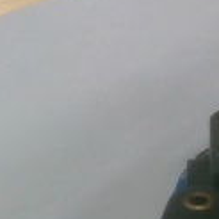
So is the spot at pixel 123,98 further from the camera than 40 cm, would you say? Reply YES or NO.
NO
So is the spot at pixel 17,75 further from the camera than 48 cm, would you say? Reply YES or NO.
NO
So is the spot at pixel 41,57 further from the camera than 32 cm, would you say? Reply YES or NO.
NO
